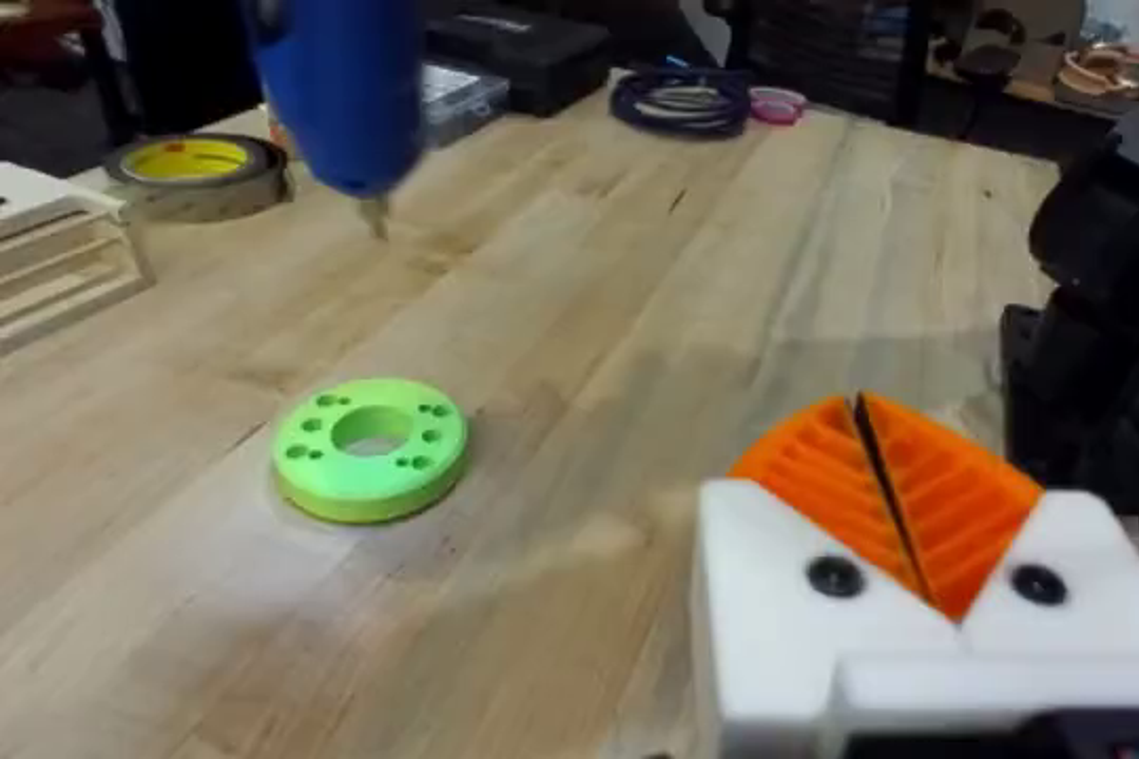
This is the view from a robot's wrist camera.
<question>Tell me if the lime-green disc would slide into a 2 inches opening without touching the sides. Format: JSON</question>
<answer>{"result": false}</answer>
<question>Need depth of the lime-green disc from the camera. Report lengths in inches. Format: JSON</question>
<answer>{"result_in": 15.4}</answer>
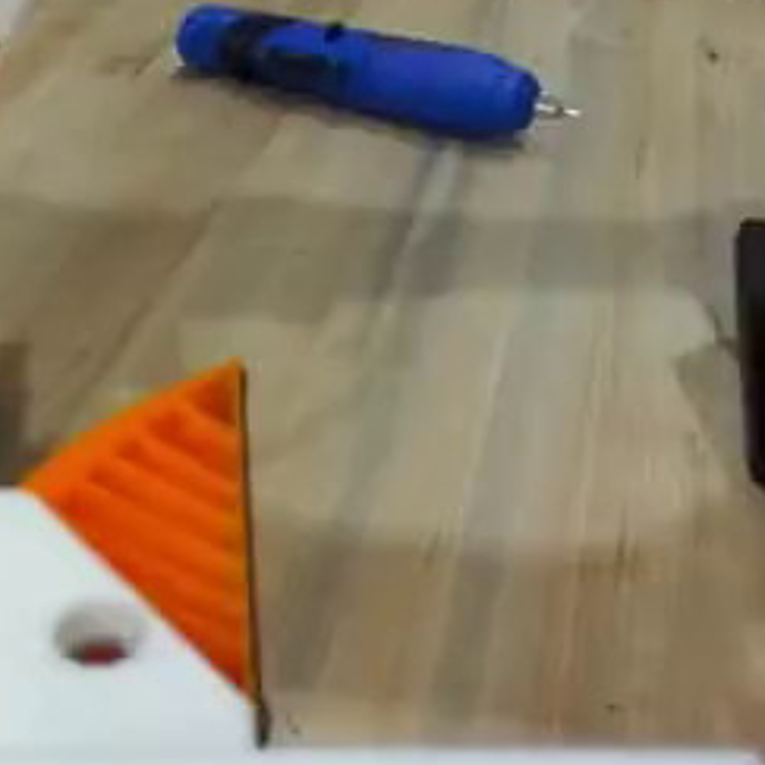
<question>Need depth of the blue screwdriver from the camera. Report lengths in inches. Format: JSON</question>
<answer>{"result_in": 23.8}</answer>
